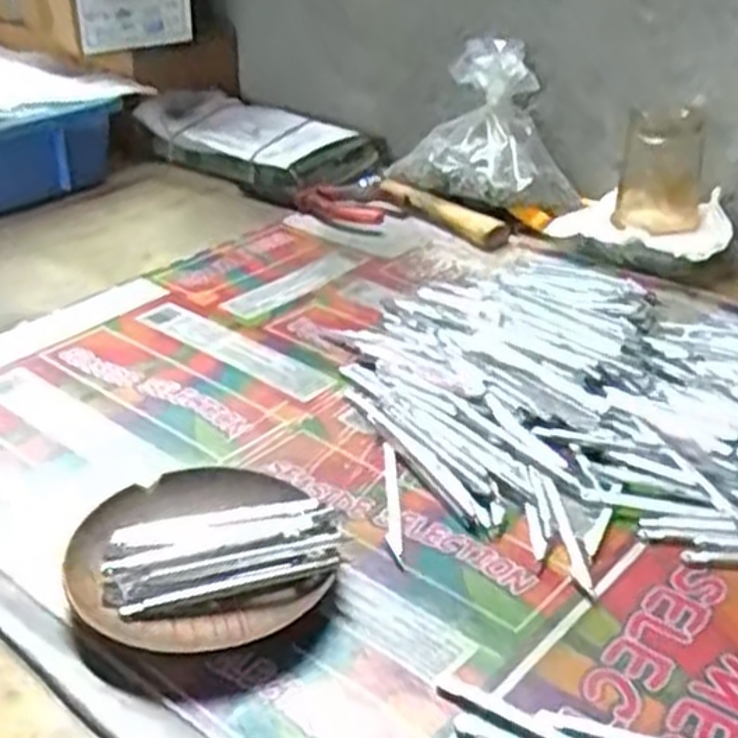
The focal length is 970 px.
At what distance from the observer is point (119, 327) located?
0.621m

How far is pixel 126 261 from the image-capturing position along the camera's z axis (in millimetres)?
697

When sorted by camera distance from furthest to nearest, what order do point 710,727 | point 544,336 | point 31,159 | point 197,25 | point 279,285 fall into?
point 197,25, point 31,159, point 279,285, point 544,336, point 710,727

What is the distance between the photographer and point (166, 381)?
55.9 centimetres

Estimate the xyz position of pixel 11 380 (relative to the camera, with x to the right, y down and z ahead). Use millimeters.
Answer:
(-209, 7, 563)

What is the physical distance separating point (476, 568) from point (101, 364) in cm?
27.1

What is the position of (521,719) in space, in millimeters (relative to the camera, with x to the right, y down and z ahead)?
(56, 130, 361)

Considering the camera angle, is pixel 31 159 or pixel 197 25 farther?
pixel 197 25

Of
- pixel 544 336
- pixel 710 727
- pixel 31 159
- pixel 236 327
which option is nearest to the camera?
pixel 710 727

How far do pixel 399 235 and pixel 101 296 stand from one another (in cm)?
22.8

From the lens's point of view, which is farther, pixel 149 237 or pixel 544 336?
pixel 149 237

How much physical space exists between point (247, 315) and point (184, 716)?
1.055ft

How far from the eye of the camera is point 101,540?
1.388ft

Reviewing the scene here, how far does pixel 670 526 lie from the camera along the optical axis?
1.486 ft

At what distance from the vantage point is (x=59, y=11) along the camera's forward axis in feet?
2.981

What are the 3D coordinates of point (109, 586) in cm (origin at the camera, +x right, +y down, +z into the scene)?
(-10.7, 9.0, 39.9)

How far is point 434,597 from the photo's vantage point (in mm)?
415

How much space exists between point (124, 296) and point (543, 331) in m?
0.283

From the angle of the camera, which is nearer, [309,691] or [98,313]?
[309,691]

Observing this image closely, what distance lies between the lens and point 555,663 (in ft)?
1.260

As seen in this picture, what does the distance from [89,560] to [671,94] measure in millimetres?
518

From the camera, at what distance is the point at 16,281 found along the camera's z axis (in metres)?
0.671

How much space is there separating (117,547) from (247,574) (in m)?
0.060
